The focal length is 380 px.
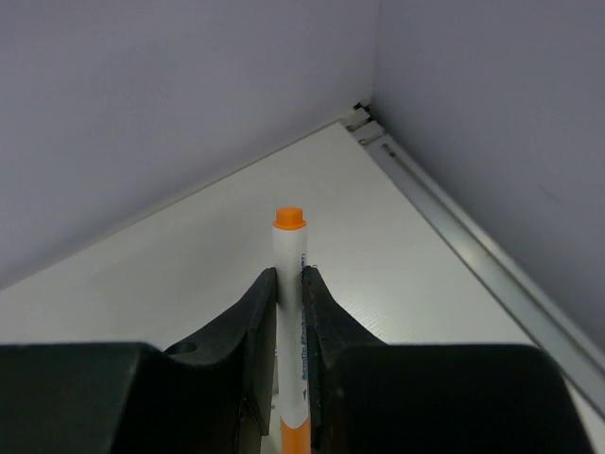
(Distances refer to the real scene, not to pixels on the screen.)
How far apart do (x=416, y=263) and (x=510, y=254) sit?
10.6cm

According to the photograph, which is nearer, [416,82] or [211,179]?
[416,82]

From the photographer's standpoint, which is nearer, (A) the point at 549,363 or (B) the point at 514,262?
(A) the point at 549,363

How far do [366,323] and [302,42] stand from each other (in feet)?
0.928

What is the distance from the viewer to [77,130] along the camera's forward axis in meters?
0.324

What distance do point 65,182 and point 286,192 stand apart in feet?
0.728

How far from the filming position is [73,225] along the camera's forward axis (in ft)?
1.322

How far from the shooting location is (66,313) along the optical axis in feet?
1.232

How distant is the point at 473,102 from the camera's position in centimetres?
34.0

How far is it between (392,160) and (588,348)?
27.1 centimetres

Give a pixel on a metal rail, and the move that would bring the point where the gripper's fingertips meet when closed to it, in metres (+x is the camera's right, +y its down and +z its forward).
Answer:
(474, 251), offset (0.182, 0.003, 0.238)

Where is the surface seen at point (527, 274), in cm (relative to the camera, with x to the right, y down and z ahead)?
(22.4, 4.5, 37.3)

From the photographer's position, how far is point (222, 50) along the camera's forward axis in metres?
0.337

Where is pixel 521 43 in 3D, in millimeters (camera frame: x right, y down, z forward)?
(158, -135, 269)

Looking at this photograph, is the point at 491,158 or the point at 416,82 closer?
the point at 491,158

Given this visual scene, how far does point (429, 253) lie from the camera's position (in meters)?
0.373

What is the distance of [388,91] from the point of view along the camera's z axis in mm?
451

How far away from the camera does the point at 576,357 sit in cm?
31.9
